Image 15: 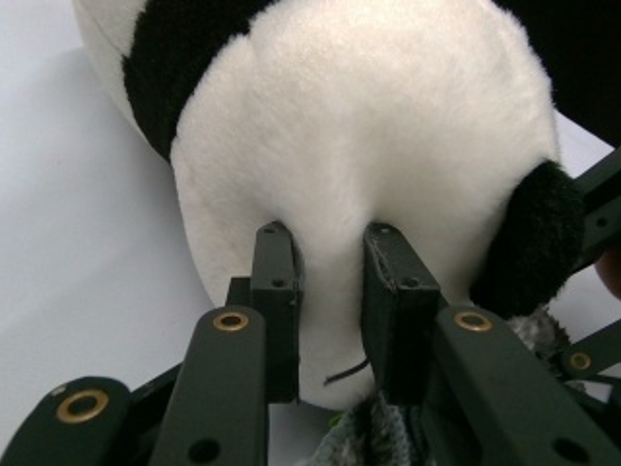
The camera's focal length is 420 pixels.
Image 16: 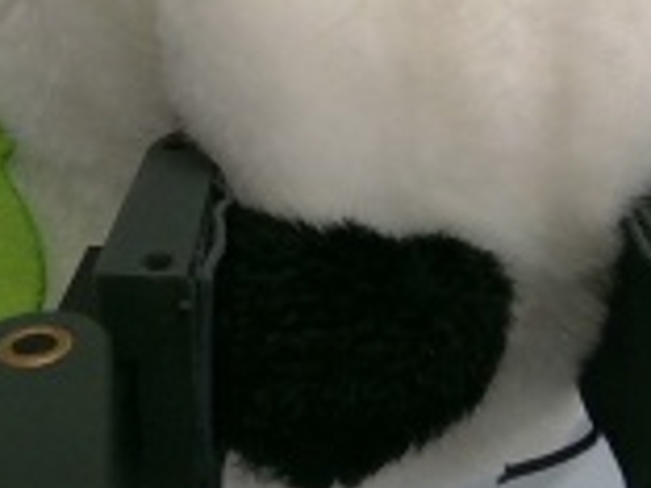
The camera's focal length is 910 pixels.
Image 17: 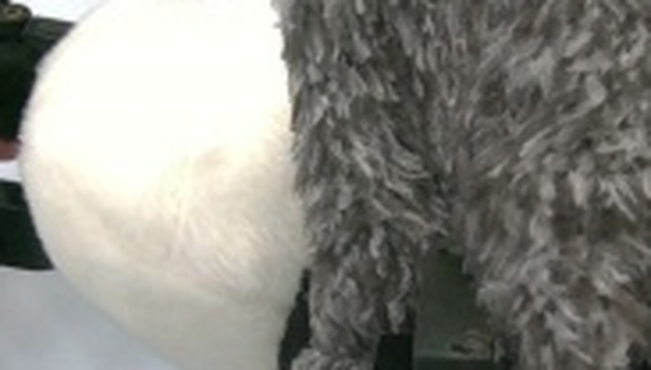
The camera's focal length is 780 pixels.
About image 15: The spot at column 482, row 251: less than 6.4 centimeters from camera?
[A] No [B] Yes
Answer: A
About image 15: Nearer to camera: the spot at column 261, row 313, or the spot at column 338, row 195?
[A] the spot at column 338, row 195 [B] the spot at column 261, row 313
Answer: B
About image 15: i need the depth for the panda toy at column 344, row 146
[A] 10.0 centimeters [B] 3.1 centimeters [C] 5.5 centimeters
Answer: A
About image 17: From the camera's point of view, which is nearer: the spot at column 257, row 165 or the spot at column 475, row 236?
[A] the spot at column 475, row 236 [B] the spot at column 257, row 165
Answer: A
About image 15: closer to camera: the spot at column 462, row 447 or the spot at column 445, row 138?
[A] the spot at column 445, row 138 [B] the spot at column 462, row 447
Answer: B
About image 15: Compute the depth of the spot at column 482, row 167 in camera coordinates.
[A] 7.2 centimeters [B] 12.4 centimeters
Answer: B
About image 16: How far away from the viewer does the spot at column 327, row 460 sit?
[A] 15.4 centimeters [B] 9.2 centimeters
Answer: B
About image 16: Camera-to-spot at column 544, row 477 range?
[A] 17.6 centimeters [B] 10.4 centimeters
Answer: A
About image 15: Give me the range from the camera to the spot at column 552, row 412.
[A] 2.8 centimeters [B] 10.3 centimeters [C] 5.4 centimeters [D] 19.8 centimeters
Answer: C
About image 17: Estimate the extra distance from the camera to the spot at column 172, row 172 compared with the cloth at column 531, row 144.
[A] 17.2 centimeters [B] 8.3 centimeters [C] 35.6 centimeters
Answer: B
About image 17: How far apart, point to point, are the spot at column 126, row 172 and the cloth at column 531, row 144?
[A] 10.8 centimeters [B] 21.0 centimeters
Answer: A
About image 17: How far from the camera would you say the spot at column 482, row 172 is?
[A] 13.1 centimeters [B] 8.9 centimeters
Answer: B
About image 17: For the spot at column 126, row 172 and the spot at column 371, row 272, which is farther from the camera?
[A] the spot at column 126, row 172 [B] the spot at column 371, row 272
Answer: A
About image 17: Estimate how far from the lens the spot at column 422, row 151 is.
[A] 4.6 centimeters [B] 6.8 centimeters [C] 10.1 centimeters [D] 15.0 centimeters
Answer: C
